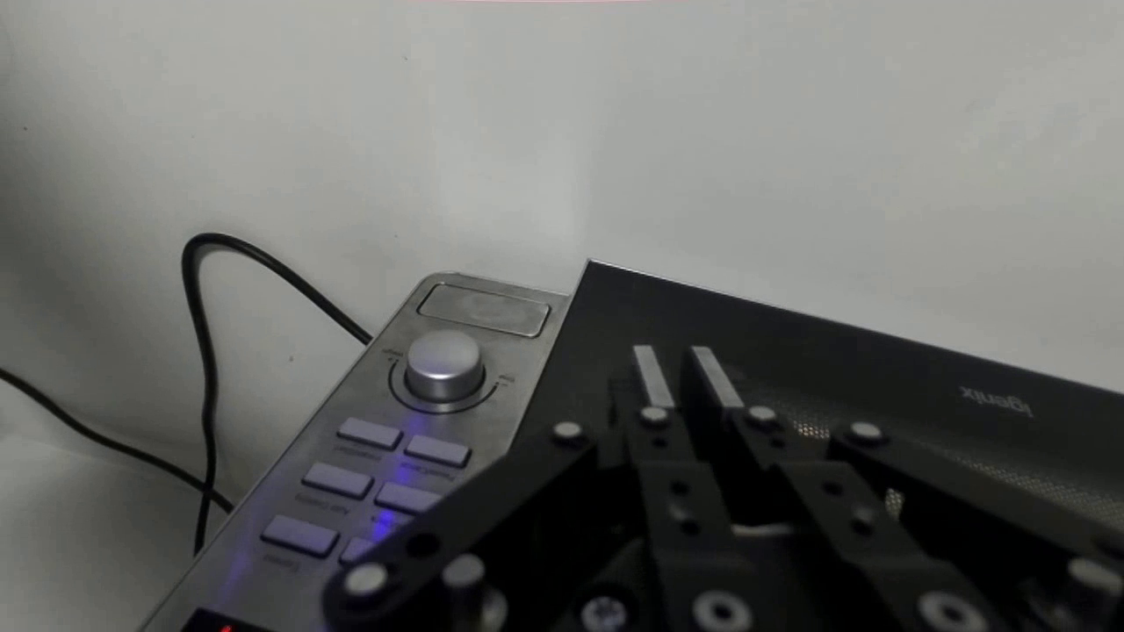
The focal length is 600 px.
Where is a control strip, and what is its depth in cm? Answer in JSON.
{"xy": [518, 378], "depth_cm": 25.1}
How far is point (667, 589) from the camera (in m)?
0.073
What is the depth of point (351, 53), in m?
0.273
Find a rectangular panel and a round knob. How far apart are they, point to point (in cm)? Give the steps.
Rectangular panel: pixel (483, 308), depth ≈ 28.8 cm
Round knob: pixel (443, 360), depth ≈ 24.0 cm
Difference in the image plane ≈ 2.4 cm
Depth difference = 28.8 - 24.0 = 4.8 cm
Total distance = sqrt(difference in the image plane^2 + depth difference^2) = sqrt(2.4^2 + 4.8^2) = 5.4 cm
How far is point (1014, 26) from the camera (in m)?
0.207
